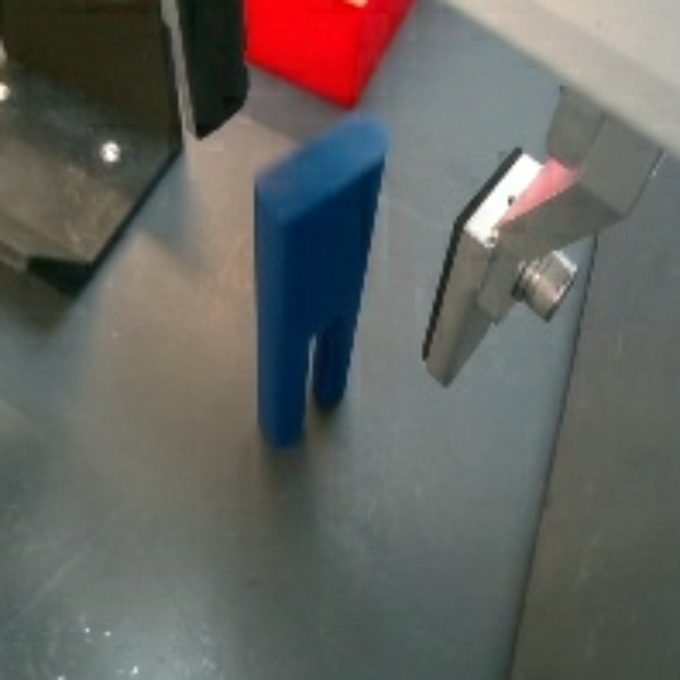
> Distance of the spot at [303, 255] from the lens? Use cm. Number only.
14.5
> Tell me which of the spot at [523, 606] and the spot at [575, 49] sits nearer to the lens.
spot at [575, 49]
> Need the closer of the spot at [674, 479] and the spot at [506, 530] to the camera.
spot at [674, 479]
